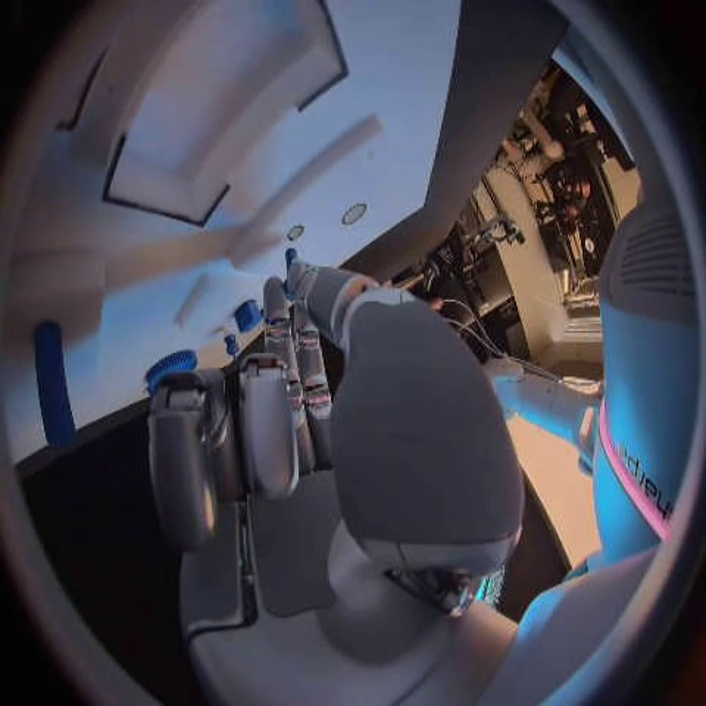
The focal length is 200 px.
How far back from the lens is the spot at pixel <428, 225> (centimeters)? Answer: roughly 32.0 cm
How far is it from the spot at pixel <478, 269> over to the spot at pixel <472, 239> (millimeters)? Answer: roughly 195 mm
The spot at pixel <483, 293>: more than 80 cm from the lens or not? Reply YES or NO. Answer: YES
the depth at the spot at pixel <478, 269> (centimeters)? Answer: roughly 126.0 cm
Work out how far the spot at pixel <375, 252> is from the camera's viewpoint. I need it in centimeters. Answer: roughly 29.5 cm
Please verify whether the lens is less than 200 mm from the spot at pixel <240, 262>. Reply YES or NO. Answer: YES
